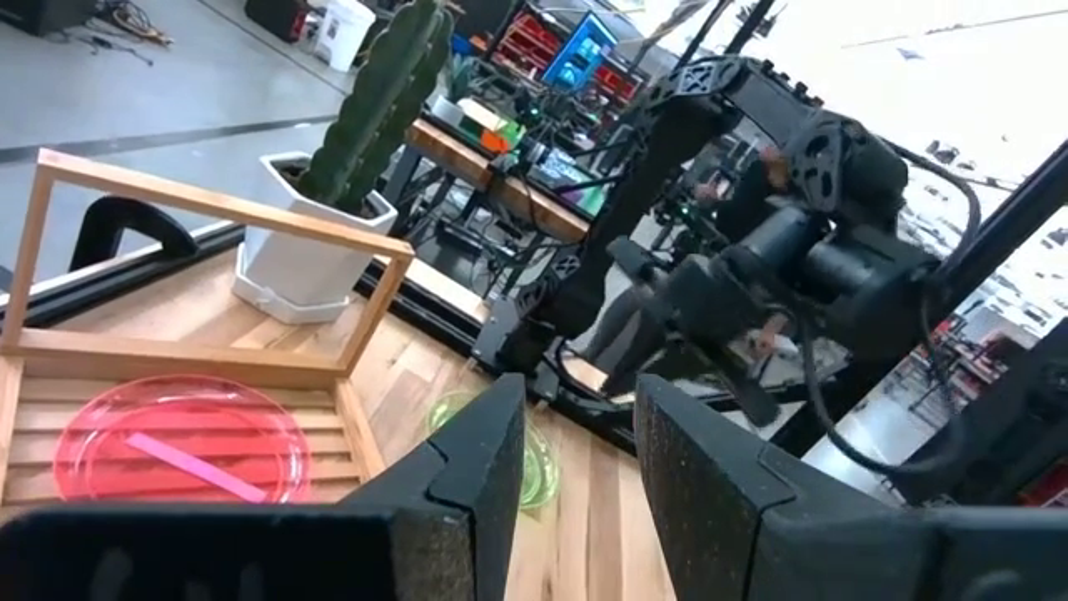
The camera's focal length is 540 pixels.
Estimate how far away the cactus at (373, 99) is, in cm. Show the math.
Real span ≈ 6.5 cm
Edges: (352, 88), (413, 121)
Apparent span = √((413 - 352)² + (121 - 88)²) = 69 px
Depth = focal length · real span / apparent span = 540 · 6.5 / 69 = 50.9 cm
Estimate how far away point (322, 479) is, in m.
0.445
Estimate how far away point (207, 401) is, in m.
0.444
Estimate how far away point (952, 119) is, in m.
4.396
